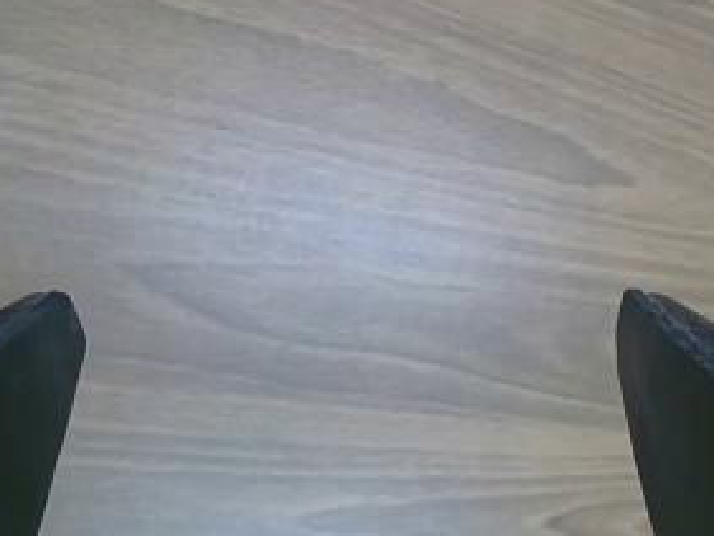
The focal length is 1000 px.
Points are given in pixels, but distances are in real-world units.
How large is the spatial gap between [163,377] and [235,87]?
89mm

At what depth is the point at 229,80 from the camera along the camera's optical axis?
30.0 cm

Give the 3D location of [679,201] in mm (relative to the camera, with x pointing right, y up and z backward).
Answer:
(127, 26, -387)

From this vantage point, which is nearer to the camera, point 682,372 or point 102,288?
point 682,372

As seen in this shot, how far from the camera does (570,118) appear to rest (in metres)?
0.36

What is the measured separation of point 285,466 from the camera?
12.30 inches

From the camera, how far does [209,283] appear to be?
0.981 ft

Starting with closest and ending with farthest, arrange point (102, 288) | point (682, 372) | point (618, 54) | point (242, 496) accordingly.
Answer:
1. point (682, 372)
2. point (102, 288)
3. point (242, 496)
4. point (618, 54)

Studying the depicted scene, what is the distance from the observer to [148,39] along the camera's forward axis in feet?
0.94

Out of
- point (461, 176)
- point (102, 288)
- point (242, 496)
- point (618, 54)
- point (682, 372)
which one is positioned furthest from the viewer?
point (618, 54)

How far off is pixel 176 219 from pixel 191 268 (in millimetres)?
15

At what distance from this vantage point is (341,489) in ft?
1.06

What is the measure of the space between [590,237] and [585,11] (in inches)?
3.32

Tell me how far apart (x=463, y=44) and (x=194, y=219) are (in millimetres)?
114

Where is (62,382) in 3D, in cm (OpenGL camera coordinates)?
(-4.3, -1.7, -14.9)

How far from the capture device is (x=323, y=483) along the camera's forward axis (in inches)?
12.55

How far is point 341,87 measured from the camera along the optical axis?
0.32m

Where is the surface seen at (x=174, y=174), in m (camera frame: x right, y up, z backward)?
(-0.054, 0.028, -0.293)

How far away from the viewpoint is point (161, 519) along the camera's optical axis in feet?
0.97

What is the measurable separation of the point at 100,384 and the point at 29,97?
3.25 inches

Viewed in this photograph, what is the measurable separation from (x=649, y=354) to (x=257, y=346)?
0.18 m

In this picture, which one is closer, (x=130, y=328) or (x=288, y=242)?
(x=130, y=328)

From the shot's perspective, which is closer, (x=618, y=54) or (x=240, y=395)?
(x=240, y=395)
